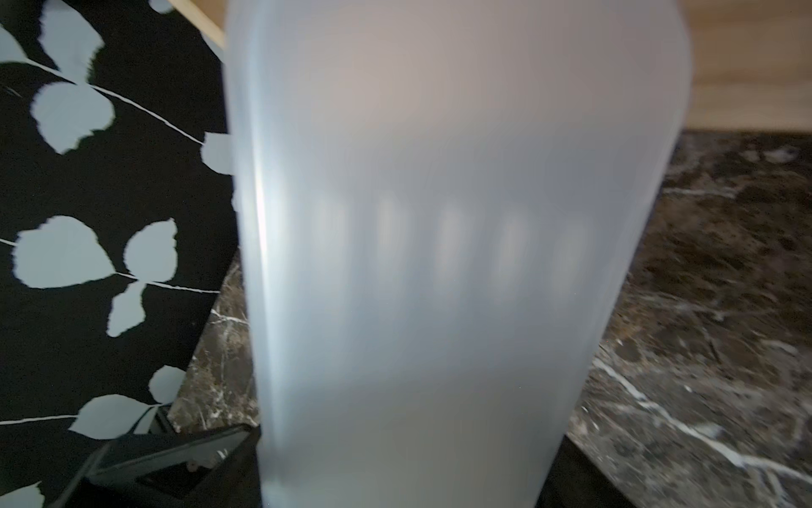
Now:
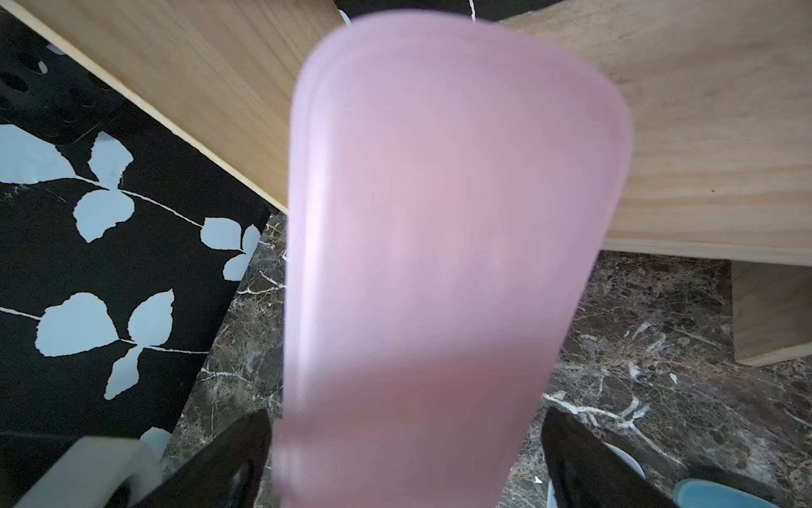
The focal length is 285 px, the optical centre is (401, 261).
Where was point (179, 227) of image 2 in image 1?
[174, 143]
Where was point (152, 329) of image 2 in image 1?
[154, 263]
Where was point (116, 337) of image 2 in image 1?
[112, 270]
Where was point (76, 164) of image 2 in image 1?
[24, 41]
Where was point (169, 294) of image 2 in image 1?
[169, 224]
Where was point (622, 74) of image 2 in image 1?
out of view
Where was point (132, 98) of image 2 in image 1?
out of view
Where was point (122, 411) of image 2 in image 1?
[129, 349]
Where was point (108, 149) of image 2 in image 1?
[65, 23]
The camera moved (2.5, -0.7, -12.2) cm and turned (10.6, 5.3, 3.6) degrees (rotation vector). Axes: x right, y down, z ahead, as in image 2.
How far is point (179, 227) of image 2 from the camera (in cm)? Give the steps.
Same point in image 1: (174, 143)
Lens distortion: small
Corrected for the turn = (174, 143) rotated by (-10.6, -5.3, -3.6) degrees = (136, 209)
Shift in x = 136 - 179 = -43 px
Pixels from centre = 136 - 401 = -265 px
Depth = (focal length * move right - pixels from centre * move ahead) / shift = (285 * 2.5 - (-265) * (-12.2)) / (-43) = (712.5 - 3233) / (-43) = -2520.5 / (-43) = 58.6 cm
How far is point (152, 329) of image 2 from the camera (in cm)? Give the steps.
Same point in image 1: (154, 263)
Lens distortion: small
Corrected for the turn = (154, 263) rotated by (-10.6, -5.3, -3.6) degrees = (99, 338)
Shift in x = 99 - 152 = -53 px
Pixels from centre = 99 - 401 = -302 px
Depth = (focal length * move right - pixels from centre * move ahead) / shift = (285 * 2.5 - (-302) * (-12.2)) / (-53) = (712.5 - 3684.4) / (-53) = -2971.9 / (-53) = 56.1 cm
